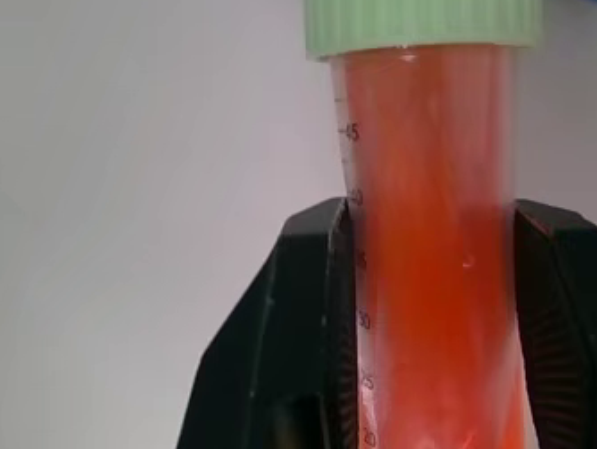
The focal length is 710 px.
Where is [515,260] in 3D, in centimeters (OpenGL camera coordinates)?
(3.0, -0.5, -9.5)

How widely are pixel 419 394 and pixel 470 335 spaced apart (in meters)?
0.01

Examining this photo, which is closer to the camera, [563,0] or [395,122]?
[395,122]

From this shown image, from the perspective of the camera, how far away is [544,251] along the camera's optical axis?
0.08 metres

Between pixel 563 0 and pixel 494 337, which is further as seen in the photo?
pixel 563 0

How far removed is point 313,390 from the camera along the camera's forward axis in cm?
6.4

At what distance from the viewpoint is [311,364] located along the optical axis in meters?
0.07

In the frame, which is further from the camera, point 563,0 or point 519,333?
point 563,0

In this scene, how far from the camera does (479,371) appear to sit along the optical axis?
96 millimetres

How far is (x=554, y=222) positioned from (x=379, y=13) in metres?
0.03

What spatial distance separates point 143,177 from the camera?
0.506ft

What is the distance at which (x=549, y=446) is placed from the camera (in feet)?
0.26

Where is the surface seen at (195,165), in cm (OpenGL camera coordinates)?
(-2.1, 1.3, -15.2)

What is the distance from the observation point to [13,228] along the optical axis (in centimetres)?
15.9

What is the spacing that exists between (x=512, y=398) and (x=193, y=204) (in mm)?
79

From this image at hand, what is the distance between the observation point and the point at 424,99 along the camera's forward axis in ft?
0.28

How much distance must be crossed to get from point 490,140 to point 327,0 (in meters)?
0.03

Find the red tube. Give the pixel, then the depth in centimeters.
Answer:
[429,281], 9.2 centimeters
